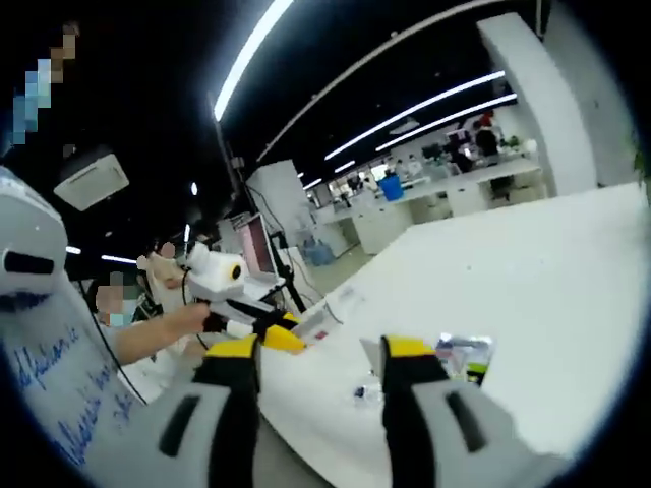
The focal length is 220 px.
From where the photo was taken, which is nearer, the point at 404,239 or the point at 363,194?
the point at 404,239

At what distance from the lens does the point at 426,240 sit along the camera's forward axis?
2.834 ft

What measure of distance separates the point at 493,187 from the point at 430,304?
2850 mm

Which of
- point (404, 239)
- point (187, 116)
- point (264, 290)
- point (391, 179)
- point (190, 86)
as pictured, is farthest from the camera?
point (391, 179)

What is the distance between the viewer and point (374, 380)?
0.31 m

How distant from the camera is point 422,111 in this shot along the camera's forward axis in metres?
4.36

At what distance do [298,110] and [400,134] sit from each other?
128.81 inches

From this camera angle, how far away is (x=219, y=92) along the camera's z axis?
5.584 feet

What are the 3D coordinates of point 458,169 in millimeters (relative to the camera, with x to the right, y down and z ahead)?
(2406, -1289, 3034)

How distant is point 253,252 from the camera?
32.71 inches

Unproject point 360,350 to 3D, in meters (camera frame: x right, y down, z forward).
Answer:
(0.084, 0.232, 0.413)

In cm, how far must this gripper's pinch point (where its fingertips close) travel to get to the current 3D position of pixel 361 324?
42.1

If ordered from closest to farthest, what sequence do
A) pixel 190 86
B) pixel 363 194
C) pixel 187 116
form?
pixel 190 86 < pixel 187 116 < pixel 363 194

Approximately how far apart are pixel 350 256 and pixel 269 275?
302.2 cm

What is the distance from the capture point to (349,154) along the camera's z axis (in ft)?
18.03

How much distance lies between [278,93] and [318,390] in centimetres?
322.2

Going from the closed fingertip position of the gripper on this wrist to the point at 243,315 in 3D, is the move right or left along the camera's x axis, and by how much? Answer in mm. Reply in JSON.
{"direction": "left", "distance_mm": 112}

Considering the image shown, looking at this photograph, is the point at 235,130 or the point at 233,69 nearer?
the point at 233,69

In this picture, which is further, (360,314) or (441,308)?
(360,314)

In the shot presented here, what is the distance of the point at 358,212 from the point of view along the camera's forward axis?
3098mm

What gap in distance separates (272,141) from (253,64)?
2.05 metres

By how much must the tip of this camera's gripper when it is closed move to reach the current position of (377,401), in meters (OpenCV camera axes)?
(0.080, 0.200, 0.137)

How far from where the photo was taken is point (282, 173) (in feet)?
16.04

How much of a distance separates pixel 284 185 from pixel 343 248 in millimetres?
2106

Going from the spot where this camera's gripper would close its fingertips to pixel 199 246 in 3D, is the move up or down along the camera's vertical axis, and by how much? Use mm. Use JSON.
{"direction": "up", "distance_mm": 50}

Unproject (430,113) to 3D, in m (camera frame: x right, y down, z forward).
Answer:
(2.808, -3.320, 4.213)

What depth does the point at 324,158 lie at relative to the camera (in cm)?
544.4
